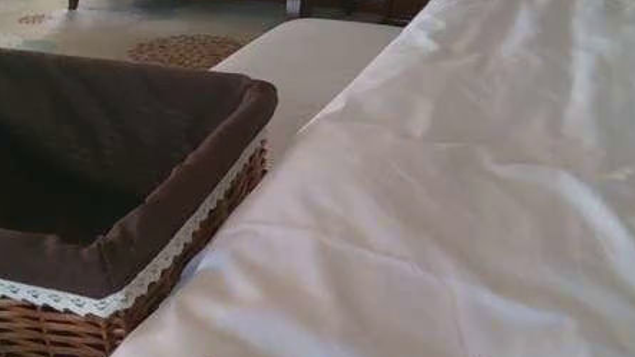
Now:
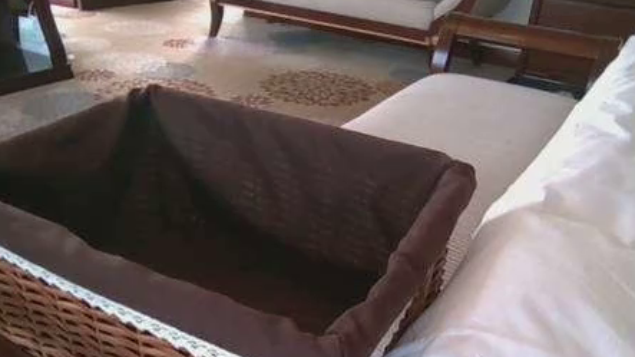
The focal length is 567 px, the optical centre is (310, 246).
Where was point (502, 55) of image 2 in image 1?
[371, 2]
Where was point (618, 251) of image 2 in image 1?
[402, 143]
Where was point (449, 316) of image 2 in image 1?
[233, 218]
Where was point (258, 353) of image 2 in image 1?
[31, 275]
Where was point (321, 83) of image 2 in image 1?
[192, 47]
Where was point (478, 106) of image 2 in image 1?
[329, 46]
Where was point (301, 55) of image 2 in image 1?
[169, 20]
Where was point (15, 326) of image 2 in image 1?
out of view
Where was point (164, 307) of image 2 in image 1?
out of view
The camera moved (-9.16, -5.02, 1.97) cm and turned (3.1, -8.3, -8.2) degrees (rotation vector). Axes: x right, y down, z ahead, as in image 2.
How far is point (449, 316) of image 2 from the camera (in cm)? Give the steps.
In image 1: (233, 218)
Lens distortion: small
With the camera's turn undone = (233, 218) rotated by (-3.1, 8.3, 8.2) degrees = (318, 244)
Parallax in x = 318 - 449 = -131 px
Pixels from centre = 318 - 310 = 8 px
Depth = (focal length * move right - pixels from centre * move ahead) / parallax = (567 * (-9.16) - 8 * 1.97) / (-131) = (-5193.72 - 15.76) / (-131) = -5209.48 / (-131) = 39.8 cm
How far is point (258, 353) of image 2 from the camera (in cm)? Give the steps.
In image 1: (31, 275)
Lens distortion: small
With the camera's turn undone = (31, 275) rotated by (-3.1, 8.3, 8.2) degrees = (123, 271)
Parallax in x = 123 - 258 = -135 px
Pixels from centre = 123 - 310 = -187 px
Depth = (focal length * move right - pixels from centre * move ahead) / parallax = (567 * (-9.16) - (-187) * 1.97) / (-135) = (-5193.72 - (-368.39)) / (-135) = -4825.33 / (-135) = 35.7 cm
